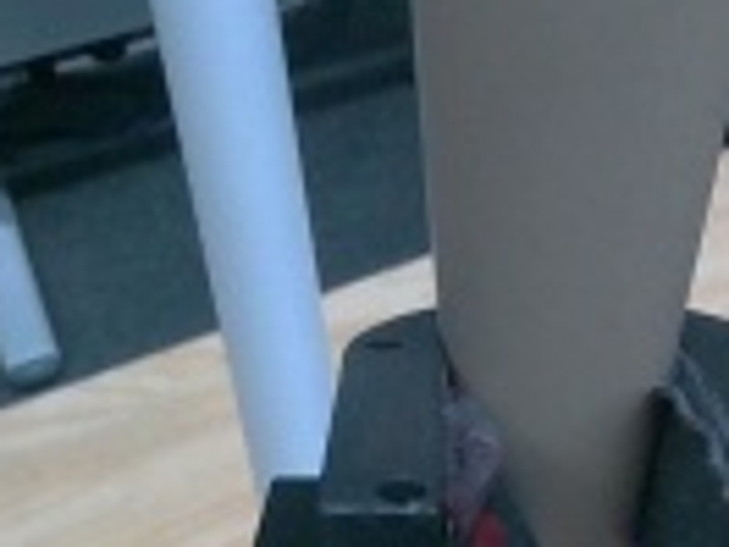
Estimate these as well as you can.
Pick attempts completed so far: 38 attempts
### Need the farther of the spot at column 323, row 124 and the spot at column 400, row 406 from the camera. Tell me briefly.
The spot at column 323, row 124, it's more distant.

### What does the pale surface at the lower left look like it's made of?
Light-coloured wood

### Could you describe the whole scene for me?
A wide grey-brown shape that narrows toward the bottom fills much of the right side, with dark black parts around its lower end and a bit of red beside it. To its left a pale, bluish-white tube slants down in front of a light wood-look surface. Behind them is a dark grey area with the end of another pale tube at the left edge.

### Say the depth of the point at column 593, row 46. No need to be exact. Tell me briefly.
About 7 centimetres from the camera.

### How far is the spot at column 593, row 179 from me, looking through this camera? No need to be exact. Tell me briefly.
The spot at column 593, row 179 sits about 8 centimetres away.

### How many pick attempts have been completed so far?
So far, 38 pick attempts have been completed.

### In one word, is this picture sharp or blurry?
Blurry

